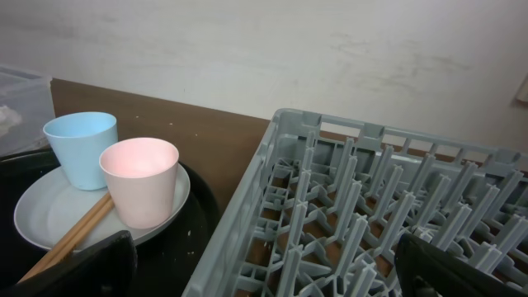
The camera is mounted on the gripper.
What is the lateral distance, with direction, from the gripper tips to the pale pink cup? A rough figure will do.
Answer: 15 centimeters left.
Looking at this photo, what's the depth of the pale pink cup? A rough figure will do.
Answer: Roughly 31 centimeters.
